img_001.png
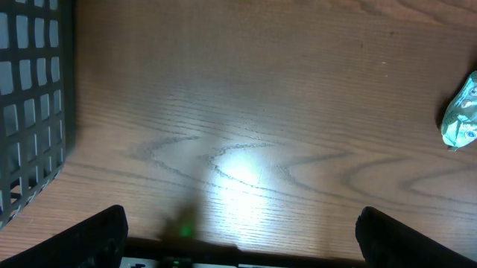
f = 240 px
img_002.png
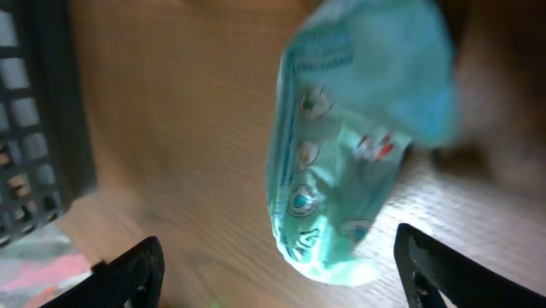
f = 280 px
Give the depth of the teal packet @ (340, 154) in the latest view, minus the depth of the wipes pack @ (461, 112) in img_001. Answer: -21.7 cm
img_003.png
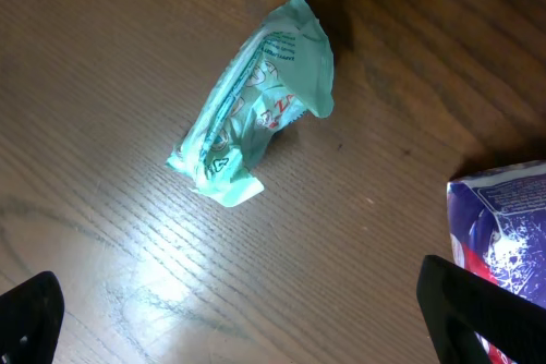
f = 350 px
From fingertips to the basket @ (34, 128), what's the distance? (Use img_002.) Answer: Approx. 29.2 cm
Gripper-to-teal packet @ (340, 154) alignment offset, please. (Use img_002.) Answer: 2.4 cm to the right, 3.2 cm up
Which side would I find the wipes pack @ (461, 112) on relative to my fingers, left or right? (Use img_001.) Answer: Right
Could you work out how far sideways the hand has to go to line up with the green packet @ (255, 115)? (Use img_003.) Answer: 1.3 cm to the right
